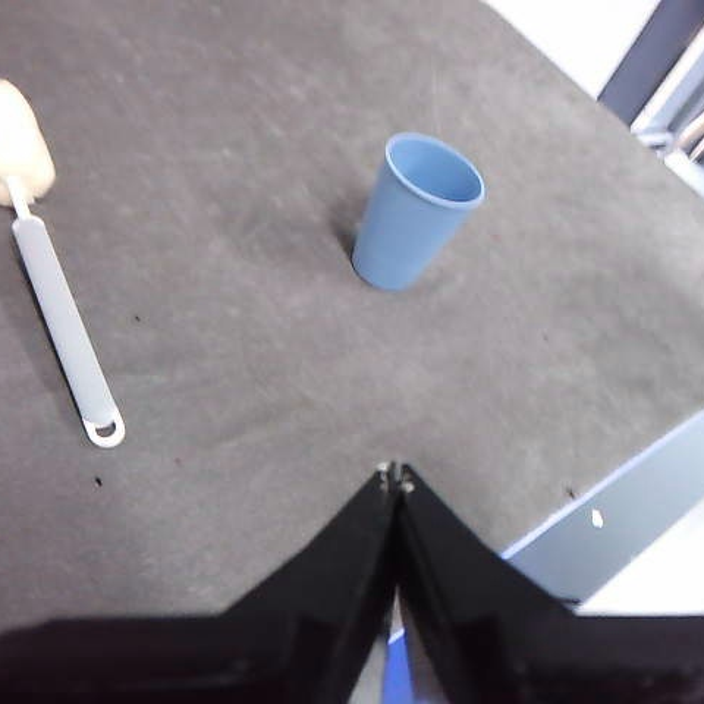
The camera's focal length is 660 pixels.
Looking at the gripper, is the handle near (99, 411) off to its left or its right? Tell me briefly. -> Easy: left.
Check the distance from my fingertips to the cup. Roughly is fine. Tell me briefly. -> About 39cm.
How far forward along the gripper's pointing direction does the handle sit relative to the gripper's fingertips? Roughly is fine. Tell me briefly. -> Around 22cm to go.
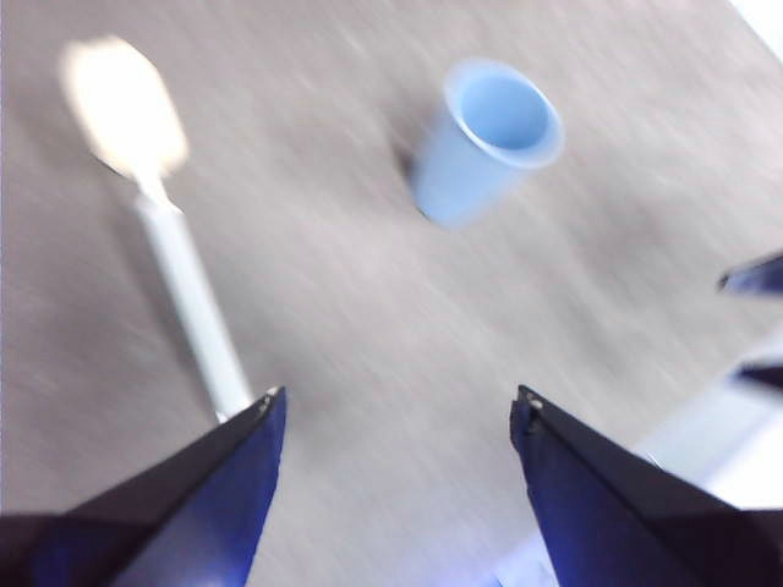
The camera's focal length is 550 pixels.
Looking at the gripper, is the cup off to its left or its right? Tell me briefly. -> Easy: right.
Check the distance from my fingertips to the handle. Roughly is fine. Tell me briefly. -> About 29cm.
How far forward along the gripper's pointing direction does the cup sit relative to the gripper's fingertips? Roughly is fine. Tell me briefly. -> Around 34cm to go.
